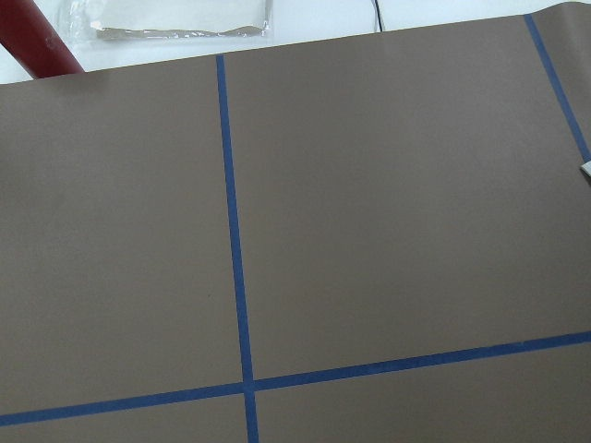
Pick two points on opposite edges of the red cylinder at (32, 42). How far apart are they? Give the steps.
Actual size ≈ 6.1 cm
Edge pixels: (13, 56), (53, 27)
Apparent size = √((53 − 13)² + (56 − 27)²) = 49 px
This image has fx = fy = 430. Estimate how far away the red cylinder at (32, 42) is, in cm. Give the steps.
Depth = focal length × actual size / apparent size = 430 × 6.1 / 49 = 53.5 cm
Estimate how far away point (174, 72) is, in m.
0.54
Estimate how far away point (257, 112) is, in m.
0.52
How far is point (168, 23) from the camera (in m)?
0.69
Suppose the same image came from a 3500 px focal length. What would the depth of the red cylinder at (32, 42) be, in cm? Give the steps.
Depth = focal length × actual size / apparent size = 3500 × 6.1 / 49 = 435.7 cm
